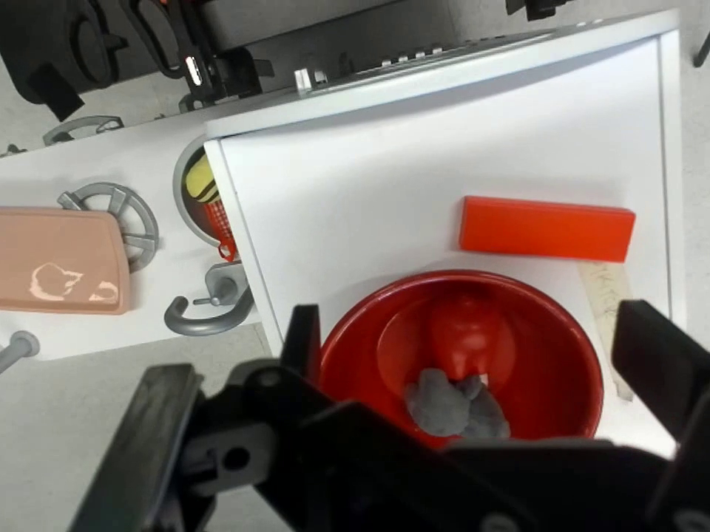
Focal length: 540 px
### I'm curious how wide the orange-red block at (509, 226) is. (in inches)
1.2 inches

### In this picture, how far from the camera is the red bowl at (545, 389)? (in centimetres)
32.7 centimetres

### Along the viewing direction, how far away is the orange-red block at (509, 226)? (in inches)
11.8 inches

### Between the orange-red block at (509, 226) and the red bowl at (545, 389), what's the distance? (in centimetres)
10.4 centimetres

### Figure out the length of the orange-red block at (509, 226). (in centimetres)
9.1 centimetres

